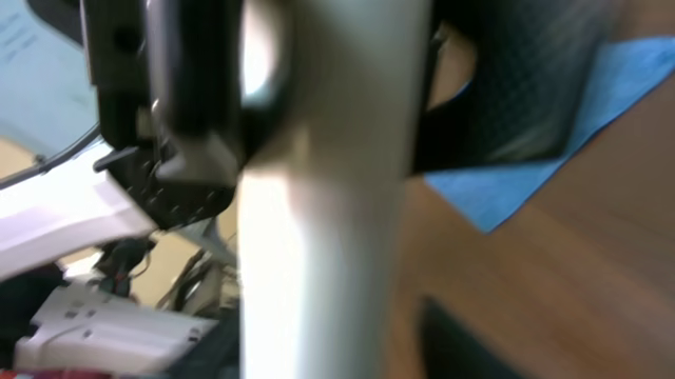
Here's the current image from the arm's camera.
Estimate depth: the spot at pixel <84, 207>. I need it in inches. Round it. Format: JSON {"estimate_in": 9}
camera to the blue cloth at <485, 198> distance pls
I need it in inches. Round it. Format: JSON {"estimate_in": 19}
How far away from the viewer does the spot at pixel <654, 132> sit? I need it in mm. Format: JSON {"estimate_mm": 356}
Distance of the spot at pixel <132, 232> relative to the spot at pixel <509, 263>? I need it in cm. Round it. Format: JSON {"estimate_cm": 38}
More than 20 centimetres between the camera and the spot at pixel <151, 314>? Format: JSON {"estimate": true}
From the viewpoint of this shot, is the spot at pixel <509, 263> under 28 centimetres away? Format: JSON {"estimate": false}
